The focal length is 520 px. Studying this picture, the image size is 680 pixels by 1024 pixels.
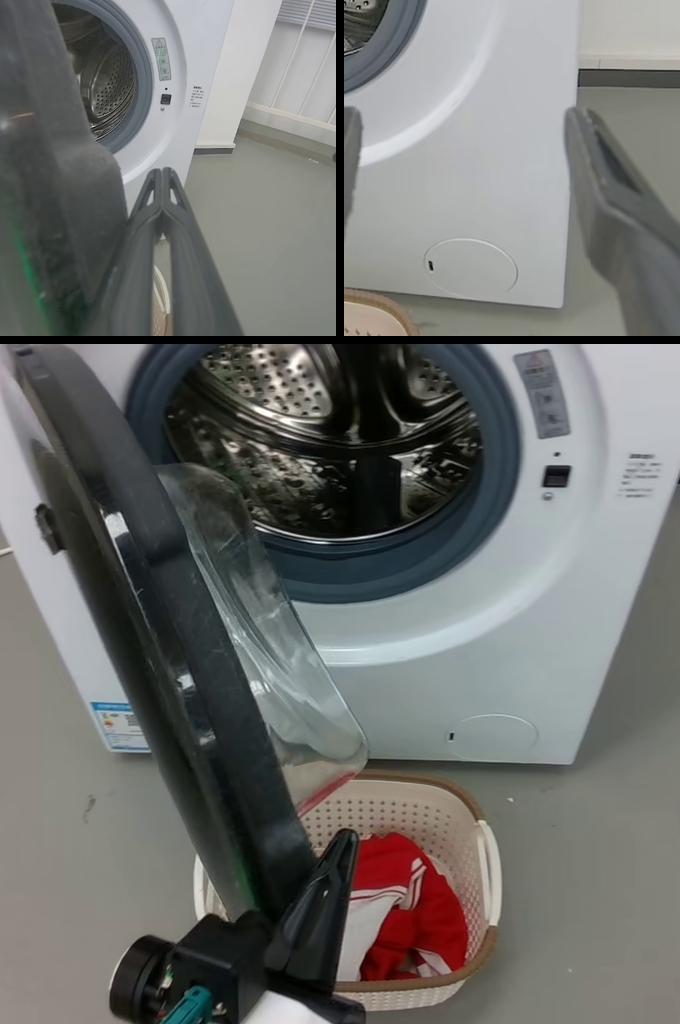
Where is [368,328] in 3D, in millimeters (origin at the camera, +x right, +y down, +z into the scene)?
(-154, 169, 563)

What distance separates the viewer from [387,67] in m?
0.499

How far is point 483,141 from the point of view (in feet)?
1.711

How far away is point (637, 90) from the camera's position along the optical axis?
1126mm

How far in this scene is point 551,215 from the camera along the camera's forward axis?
581 mm

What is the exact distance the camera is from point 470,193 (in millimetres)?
569

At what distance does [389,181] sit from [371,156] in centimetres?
3.6

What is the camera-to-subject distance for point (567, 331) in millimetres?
698

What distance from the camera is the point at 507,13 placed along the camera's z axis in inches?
17.03

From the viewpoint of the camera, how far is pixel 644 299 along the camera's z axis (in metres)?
0.082

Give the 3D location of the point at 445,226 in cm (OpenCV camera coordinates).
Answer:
(-7.8, 6.6, 60.4)

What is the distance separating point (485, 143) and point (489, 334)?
288 mm

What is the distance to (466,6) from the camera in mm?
450

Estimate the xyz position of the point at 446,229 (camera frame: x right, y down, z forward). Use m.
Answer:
(-0.078, 0.070, 0.608)
